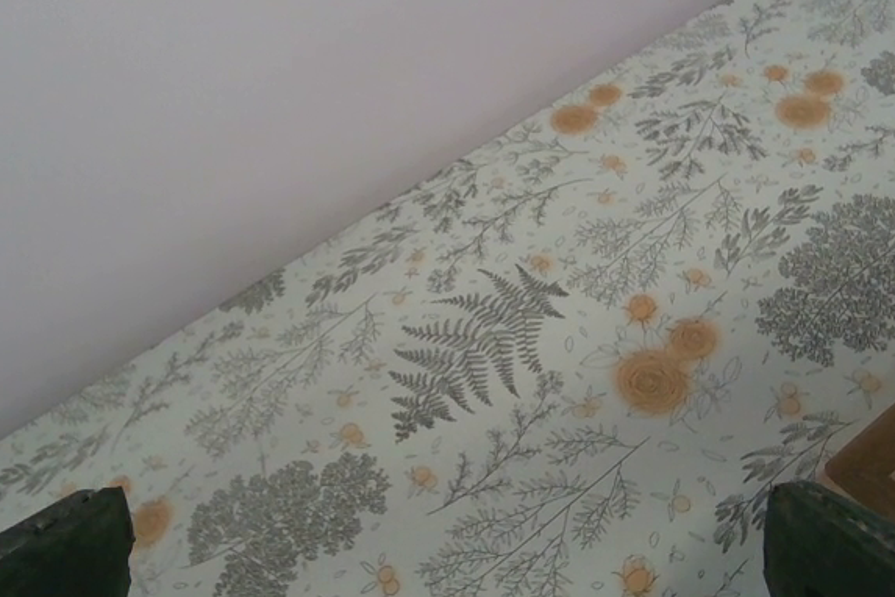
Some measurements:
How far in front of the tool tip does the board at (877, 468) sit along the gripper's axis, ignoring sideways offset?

19.5 centimeters more.

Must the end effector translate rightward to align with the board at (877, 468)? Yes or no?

Yes.

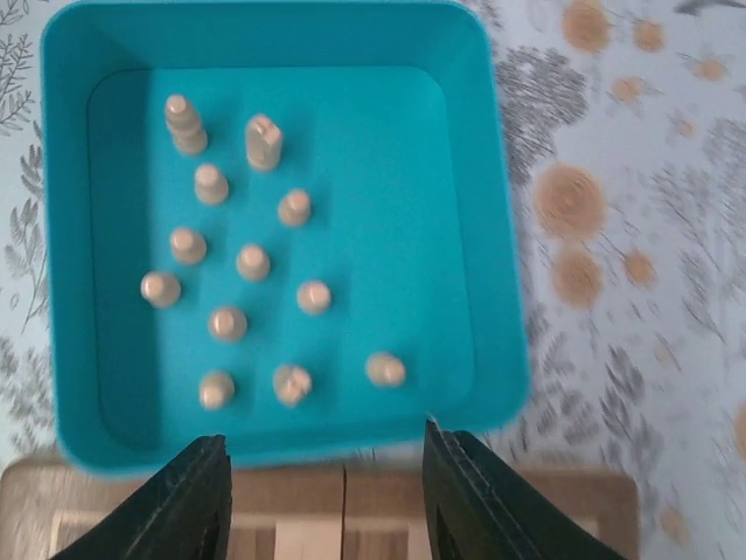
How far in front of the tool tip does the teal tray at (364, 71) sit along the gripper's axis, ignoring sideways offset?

21.6 centimeters more.

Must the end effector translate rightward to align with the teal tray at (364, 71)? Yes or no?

Yes.

